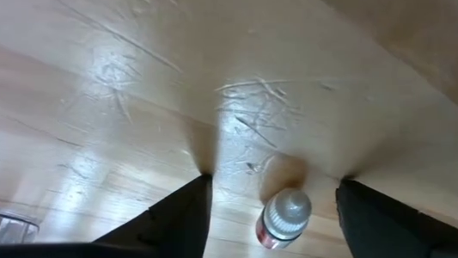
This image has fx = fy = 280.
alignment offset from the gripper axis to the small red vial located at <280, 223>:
2 millimetres to the right / 12 millimetres down
